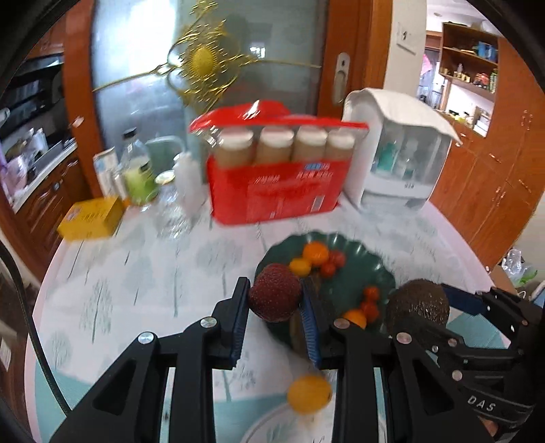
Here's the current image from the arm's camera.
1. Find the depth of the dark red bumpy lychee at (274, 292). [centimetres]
About 10cm.
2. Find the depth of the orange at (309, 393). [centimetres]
About 18cm.
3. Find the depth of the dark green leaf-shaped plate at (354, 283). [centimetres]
About 33cm.
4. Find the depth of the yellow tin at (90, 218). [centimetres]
About 35cm.
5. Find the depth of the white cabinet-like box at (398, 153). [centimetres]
About 39cm.
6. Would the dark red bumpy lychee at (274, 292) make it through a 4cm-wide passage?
Yes
